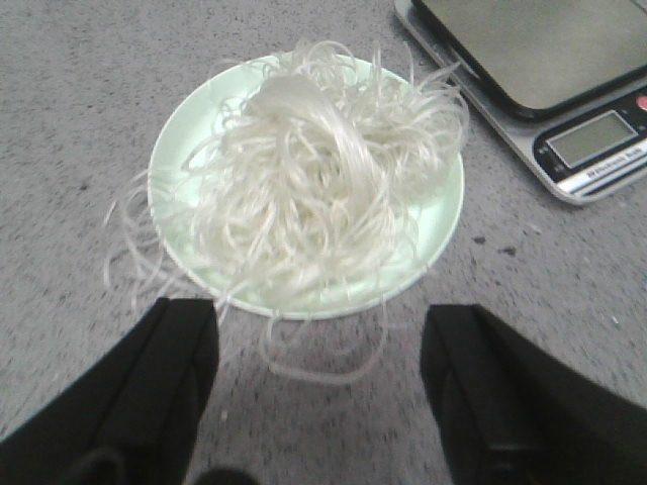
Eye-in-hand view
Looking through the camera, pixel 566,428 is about 7.1 centimetres away.
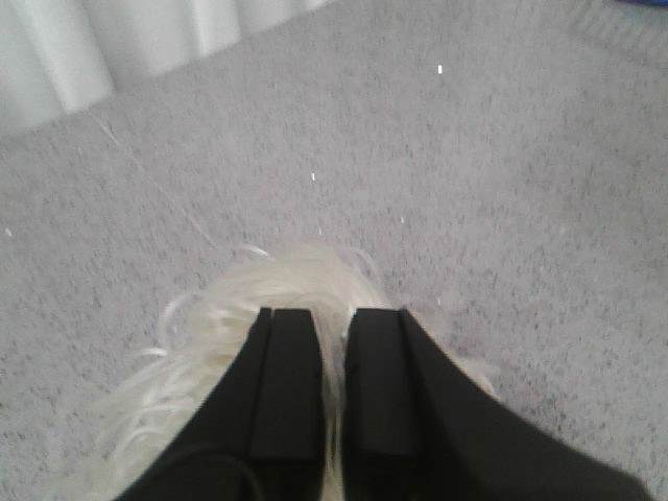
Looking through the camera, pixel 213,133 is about 41.1 centimetres away.
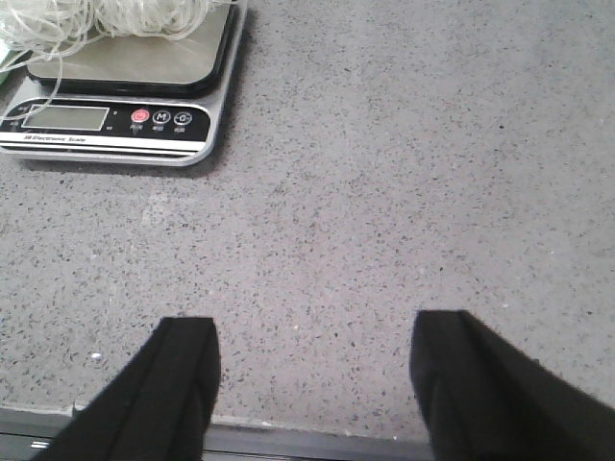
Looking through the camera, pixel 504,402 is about 7.8 centimetres away.
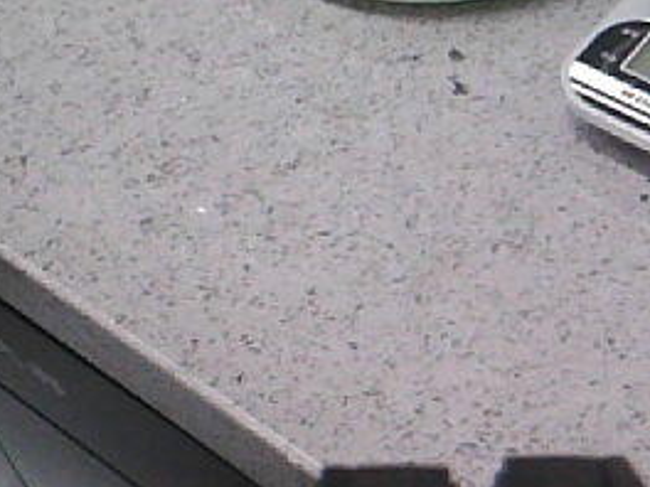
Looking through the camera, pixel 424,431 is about 34.9 centimetres away.
